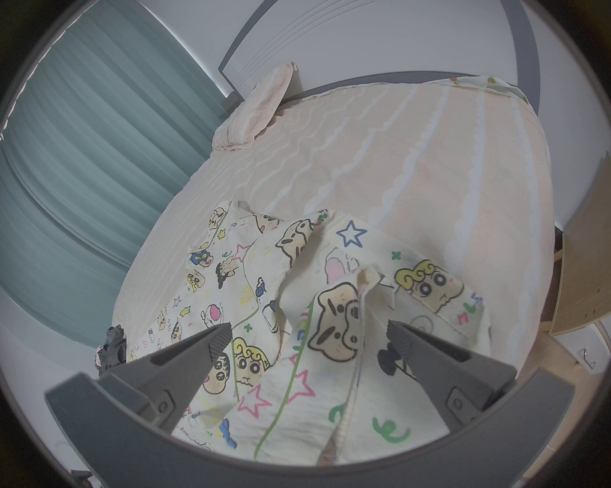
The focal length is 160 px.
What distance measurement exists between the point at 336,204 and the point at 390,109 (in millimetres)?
259

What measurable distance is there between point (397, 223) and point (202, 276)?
0.285m

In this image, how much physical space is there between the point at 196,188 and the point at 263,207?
1.988 ft

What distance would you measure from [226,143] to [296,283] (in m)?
0.808

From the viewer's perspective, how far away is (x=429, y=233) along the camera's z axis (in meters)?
0.122

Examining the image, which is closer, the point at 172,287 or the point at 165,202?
the point at 172,287

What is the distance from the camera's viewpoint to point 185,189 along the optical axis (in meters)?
0.843

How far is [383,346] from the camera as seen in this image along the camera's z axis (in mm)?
93

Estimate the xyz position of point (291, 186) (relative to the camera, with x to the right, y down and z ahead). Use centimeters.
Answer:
(-2.2, -9.0, 24.8)

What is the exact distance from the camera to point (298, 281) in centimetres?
14.2

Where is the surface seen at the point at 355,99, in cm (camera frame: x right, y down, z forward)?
(13.0, -37.7, 33.3)

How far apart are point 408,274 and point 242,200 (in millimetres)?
296

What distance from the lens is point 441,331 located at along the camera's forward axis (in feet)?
0.274

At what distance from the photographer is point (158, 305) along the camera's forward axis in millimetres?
307

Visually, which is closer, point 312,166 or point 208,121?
point 312,166

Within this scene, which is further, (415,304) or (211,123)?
(211,123)

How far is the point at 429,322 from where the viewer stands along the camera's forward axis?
0.090m

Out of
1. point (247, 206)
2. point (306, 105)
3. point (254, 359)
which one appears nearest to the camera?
point (254, 359)

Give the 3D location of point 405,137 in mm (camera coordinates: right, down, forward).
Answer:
(144, -153, 189)

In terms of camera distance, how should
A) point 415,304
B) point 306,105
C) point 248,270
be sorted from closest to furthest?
point 415,304, point 248,270, point 306,105

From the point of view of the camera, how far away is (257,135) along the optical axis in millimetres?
531

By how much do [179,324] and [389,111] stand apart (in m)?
0.546

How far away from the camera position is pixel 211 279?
0.768 ft
